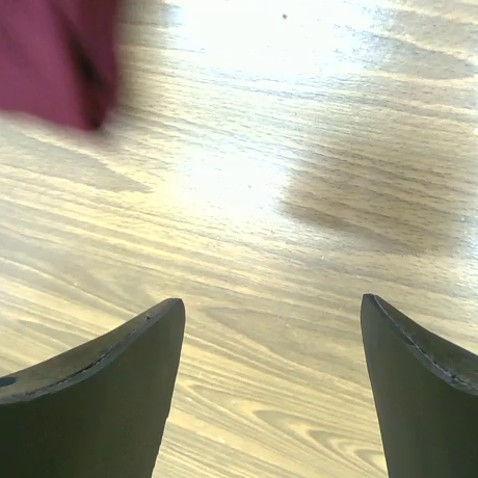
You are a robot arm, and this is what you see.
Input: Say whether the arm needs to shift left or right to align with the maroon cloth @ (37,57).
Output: left
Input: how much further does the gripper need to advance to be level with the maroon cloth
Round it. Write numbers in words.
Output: eleven centimetres
